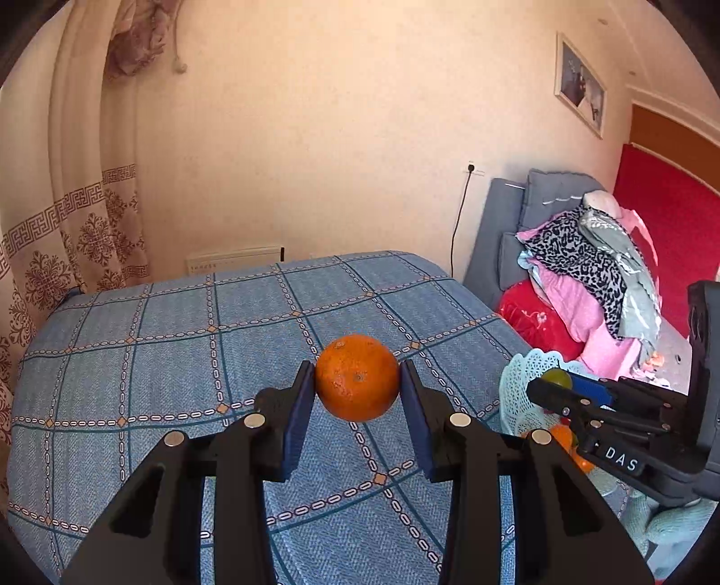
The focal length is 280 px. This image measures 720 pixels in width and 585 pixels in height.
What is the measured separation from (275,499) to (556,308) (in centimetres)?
144.3

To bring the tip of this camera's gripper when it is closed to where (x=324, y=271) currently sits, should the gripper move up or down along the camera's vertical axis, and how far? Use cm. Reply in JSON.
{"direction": "up", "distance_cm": 8.3}

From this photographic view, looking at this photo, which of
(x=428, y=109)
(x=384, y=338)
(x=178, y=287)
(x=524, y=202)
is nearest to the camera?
(x=384, y=338)

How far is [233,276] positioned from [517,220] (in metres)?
1.552

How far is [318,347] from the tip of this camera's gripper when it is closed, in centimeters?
22.6

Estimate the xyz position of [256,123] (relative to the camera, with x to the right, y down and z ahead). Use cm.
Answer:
(-36.4, -62.7, 81.3)

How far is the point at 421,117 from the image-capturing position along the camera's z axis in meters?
1.025

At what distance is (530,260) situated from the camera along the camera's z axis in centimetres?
126.8

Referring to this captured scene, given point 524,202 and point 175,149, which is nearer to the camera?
point 175,149

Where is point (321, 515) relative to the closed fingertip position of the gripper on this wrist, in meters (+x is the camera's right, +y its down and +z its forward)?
(-0.031, 0.155, 0.053)

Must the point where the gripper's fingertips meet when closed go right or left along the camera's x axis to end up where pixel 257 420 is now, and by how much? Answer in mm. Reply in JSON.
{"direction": "left", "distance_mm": 29}

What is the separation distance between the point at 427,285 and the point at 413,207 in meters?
0.896

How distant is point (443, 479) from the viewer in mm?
61

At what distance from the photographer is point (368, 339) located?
118mm

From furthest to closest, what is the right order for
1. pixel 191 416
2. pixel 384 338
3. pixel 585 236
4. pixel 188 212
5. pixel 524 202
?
pixel 524 202
pixel 585 236
pixel 188 212
pixel 384 338
pixel 191 416

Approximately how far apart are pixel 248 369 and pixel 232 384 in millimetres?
28

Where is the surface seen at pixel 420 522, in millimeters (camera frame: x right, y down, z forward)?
(57, 203, 184)

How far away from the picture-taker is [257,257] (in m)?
1.088

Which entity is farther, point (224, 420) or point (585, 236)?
point (585, 236)

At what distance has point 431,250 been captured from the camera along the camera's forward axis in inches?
58.08

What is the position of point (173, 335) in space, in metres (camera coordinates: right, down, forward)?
(-0.253, 0.053, 0.317)

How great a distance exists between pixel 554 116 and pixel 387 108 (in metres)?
1.347

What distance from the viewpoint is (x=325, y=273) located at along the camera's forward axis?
505mm

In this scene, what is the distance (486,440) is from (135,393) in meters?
0.343

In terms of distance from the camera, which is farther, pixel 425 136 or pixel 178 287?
pixel 425 136

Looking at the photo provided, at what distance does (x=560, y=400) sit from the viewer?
13.1cm

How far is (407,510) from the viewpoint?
194 mm
